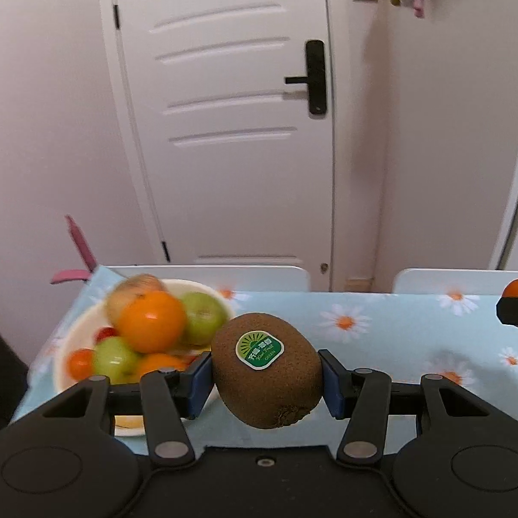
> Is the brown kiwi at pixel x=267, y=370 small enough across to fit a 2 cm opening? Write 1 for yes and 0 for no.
0
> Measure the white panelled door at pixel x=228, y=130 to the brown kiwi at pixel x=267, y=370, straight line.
114.1 cm.
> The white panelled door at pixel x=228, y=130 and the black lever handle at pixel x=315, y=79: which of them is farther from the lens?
The white panelled door.
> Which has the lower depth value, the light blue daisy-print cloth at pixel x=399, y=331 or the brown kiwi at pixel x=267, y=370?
The brown kiwi.
